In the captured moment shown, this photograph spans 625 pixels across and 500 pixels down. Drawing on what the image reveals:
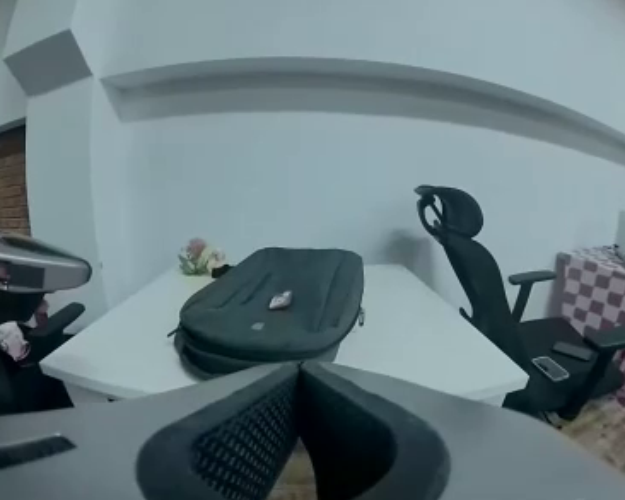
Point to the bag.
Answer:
(268,306)

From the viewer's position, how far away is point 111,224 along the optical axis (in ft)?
2.833

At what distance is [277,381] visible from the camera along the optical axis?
9.6 centimetres

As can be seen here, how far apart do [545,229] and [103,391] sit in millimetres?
1820

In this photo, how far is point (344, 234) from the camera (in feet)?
3.444

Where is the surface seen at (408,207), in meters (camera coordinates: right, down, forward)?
(0.409, -0.178, 1.046)

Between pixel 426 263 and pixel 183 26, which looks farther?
pixel 426 263

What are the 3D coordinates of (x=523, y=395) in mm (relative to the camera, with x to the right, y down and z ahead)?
(685, 480, 652)

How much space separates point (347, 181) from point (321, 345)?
2.544 feet

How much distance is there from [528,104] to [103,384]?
5.720 ft

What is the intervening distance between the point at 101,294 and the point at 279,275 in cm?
77.2

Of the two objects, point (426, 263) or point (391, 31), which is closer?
point (391, 31)

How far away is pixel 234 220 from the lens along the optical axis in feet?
3.269

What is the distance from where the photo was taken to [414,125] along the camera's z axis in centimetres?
96.3

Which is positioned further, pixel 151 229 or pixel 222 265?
pixel 151 229

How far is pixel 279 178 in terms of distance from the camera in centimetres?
97.1

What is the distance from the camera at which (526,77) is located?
2.616 ft

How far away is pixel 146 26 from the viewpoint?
647 millimetres
